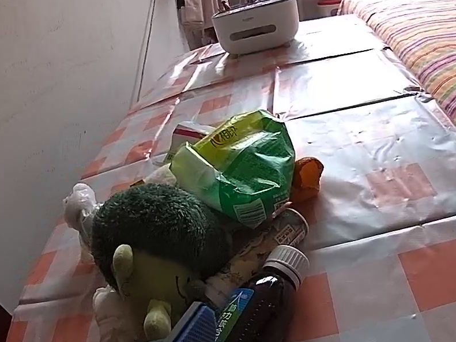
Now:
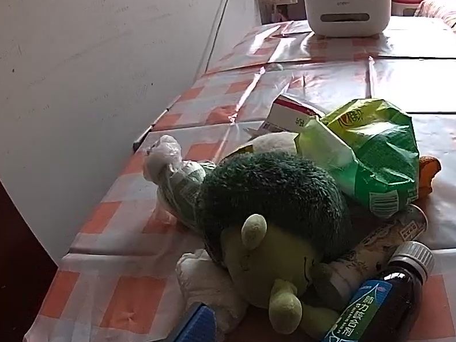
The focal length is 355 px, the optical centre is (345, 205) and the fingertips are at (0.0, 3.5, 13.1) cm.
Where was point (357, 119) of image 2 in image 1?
[230, 135]
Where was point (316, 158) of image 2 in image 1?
[186, 183]
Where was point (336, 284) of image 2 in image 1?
[212, 297]
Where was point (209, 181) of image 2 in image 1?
[94, 222]
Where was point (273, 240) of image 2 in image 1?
[144, 264]
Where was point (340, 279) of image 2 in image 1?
[215, 292]
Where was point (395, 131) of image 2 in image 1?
[266, 140]
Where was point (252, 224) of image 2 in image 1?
[117, 254]
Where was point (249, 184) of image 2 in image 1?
[119, 218]
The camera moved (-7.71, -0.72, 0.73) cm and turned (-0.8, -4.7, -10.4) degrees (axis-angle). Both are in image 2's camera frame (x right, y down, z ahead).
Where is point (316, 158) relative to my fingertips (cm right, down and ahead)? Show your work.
Same point in image 1: (186, 183)
Lens distortion: too large to triangulate
Depth by eye: about 26.4 cm
Right of the camera = (x - centre x) * depth / focal length = (316 - 345) * 26.4 / 355 = -2.2 cm
Down from the camera = (y - centre y) * depth / focal length = (158 - 205) * 26.4 / 355 = -3.5 cm
From the fingertips = (right, down, depth) - fingertips = (-2.2, -3.5, 26.4) - (0.0, 3.5, 13.1) = (-2.2, -7.0, 13.3) cm
Would closing now pinch that exact spot? no
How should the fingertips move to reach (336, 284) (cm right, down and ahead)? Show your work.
Same point in image 1: (212, 297)
Lens distortion: too large to triangulate
Depth by eye: about 22.8 cm
Right of the camera = (x - centre x) * depth / focal length = (336 - 345) * 22.8 / 355 = -0.6 cm
Down from the camera = (y - centre y) * depth / focal length = (284 - 205) * 22.8 / 355 = 5.1 cm
From the fingertips = (right, down, depth) - fingertips = (-0.6, 5.1, 22.8) - (0.0, 3.5, 13.1) = (-0.6, 1.6, 9.7) cm
Would closing now pinch that exact spot? no
